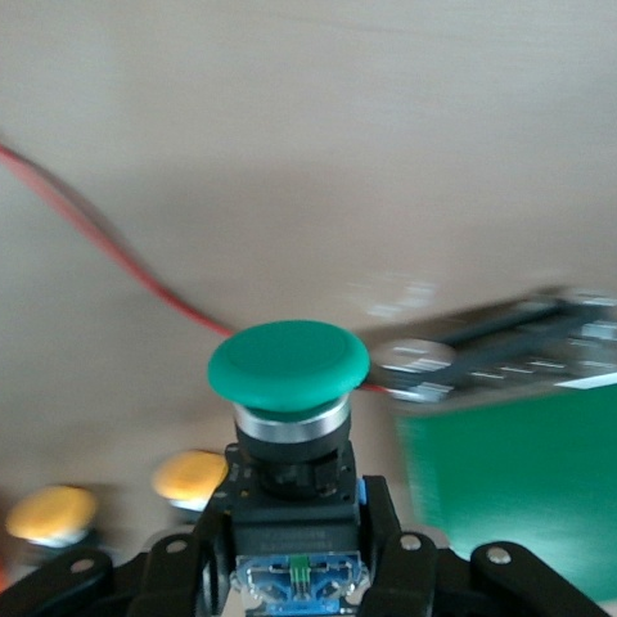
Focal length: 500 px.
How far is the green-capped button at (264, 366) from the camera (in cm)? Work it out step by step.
Real span ≈ 3.9 cm
Edge pixels: (208, 366), (368, 366)
Span in pixels = 368 - 208 = 160 px
Depth = focal length · real span / span in pixels = 500 · 3.9 / 160 = 12.2 cm
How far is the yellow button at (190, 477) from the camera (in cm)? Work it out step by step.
Real span ≈ 3.1 cm
Edge pixels: (190, 451), (190, 501)
Span in pixels = 501 - 451 = 50 px
Depth = focal length · real span / span in pixels = 500 · 3.1 / 50 = 31.0 cm
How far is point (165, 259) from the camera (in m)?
0.271
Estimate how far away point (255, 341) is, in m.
0.130
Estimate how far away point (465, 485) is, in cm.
25.1
